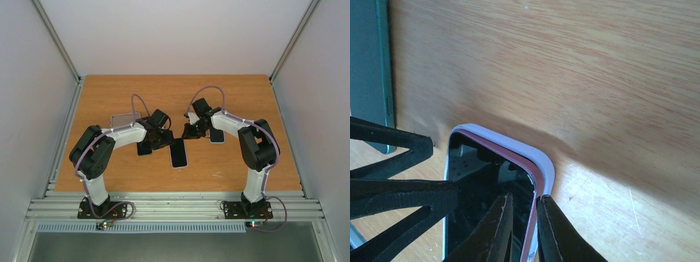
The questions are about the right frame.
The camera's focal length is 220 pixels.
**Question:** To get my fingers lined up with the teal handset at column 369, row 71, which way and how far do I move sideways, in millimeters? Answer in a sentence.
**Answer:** The lateral offset of the teal handset at column 369, row 71 from the gripper fingertips is 138 mm to the left.

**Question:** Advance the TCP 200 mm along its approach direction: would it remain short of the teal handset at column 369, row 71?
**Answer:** no

